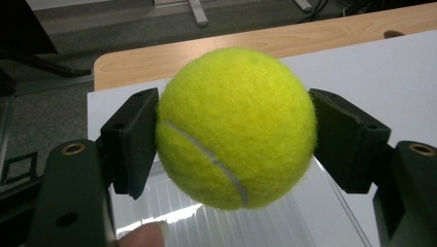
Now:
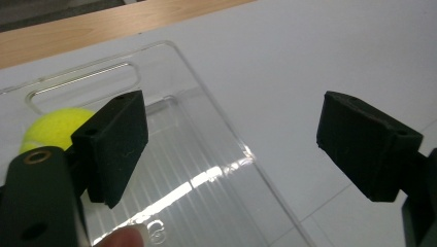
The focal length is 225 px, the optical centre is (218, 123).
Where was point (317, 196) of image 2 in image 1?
out of view
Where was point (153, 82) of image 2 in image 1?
hidden
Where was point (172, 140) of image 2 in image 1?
hidden
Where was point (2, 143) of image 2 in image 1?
hidden
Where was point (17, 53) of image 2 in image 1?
[127, 71]
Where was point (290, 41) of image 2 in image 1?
[379, 94]
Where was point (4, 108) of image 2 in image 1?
hidden
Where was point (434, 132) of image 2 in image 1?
out of view
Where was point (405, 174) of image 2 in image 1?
on the gripper
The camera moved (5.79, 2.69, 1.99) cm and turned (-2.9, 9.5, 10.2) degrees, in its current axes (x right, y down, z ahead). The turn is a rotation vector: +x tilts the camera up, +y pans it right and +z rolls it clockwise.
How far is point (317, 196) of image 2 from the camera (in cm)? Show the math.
In image 1: out of view, so can't triangulate
Depth by eye ≈ 21.6 cm
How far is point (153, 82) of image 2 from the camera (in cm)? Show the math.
In image 1: hidden, so can't triangulate
Depth by eye ≈ 26.5 cm
